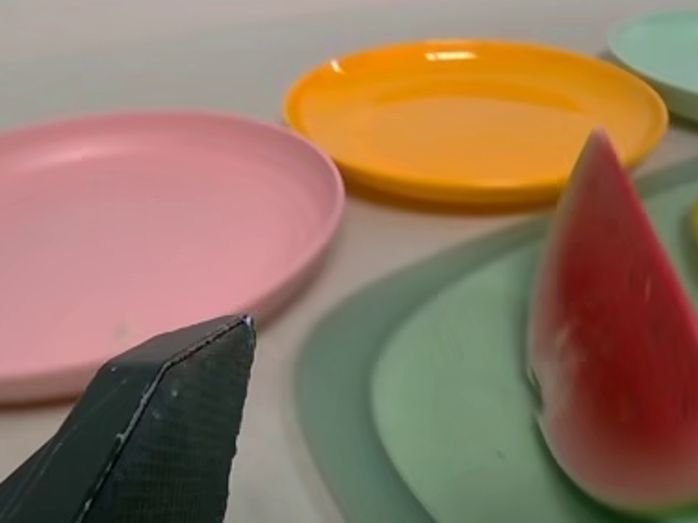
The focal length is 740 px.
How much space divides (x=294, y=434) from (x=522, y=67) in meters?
0.304

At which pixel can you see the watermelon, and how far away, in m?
[633,357], 0.160 m

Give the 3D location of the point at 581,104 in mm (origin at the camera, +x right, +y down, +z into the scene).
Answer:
(130, -88, 399)

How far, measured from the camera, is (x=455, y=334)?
0.802ft

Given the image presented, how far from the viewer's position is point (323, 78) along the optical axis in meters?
0.413

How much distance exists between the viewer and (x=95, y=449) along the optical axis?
0.220ft

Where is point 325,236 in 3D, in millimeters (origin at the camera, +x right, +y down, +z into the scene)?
(-8, -9, 266)

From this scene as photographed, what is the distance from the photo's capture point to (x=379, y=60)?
1.444 ft

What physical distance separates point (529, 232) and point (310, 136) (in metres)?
0.128

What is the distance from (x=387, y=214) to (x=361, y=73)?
5.89 inches

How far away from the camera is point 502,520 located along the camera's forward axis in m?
0.182

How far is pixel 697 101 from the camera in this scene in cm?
36.3

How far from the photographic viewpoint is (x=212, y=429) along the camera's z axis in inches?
3.46

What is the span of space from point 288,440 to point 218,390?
12.6 centimetres

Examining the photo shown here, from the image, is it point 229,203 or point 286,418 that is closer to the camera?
point 286,418

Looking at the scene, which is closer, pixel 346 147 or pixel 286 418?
pixel 286 418

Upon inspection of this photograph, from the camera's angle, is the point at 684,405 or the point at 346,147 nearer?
the point at 684,405

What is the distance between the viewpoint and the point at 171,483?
7.5cm
